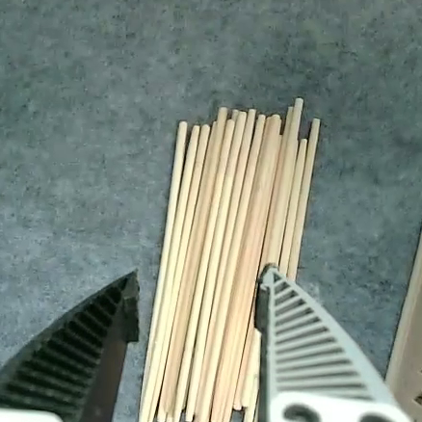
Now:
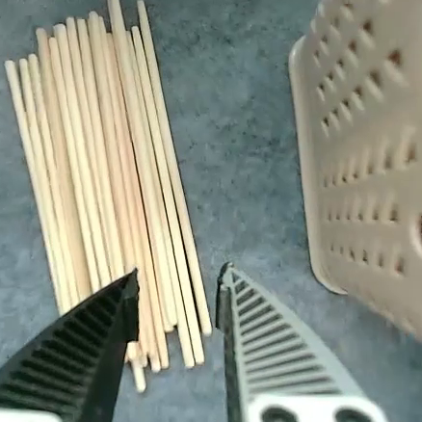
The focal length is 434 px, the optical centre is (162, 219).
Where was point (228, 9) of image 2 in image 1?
[387, 156]
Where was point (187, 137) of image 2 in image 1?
[313, 248]
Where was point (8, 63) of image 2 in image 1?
[182, 123]
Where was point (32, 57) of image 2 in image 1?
[205, 127]
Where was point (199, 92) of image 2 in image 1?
[337, 215]
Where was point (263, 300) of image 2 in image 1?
on the gripper
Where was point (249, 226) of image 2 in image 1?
hidden
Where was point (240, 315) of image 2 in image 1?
on the gripper
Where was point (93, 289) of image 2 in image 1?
[185, 347]
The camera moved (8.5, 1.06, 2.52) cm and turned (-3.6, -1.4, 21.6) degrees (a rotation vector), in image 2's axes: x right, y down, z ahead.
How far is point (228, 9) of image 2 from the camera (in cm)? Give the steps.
Same point in image 1: (387, 156)
Lens distortion: small
Corrected for the turn = (387, 156) rotated by (3.6, 1.4, -21.6) degrees = (359, 44)
Disparity in x = 359 - 228 = 131 px
Pixels from centre = 359 - 162 = 197 px
Depth = (focal length * move right - pixels from centre * move ahead) / disparity = (434 * 8.5 - 197 * 2.52) / 131 = (3689 - 496.44) / 131 = 3192.56 / 131 = 24.4 cm
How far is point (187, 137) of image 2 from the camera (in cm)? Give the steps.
Same point in image 1: (313, 248)
Lens distortion: small
Corrected for the turn = (313, 248) rotated by (3.6, 1.4, -21.6) degrees = (320, 161)
Disparity in x = 320 - 187 = 133 px
Pixels from centre = 320 - 162 = 158 px
Depth = (focal length * move right - pixels from centre * move ahead) / disparity = (434 * 8.5 - 158 * 2.52) / 133 = (3689 - 398.16) / 133 = 3290.84 / 133 = 24.7 cm
